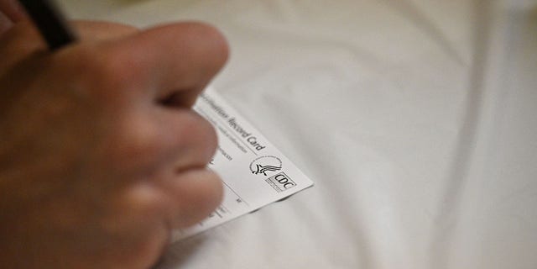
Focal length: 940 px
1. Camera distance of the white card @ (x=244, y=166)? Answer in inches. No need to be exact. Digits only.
15
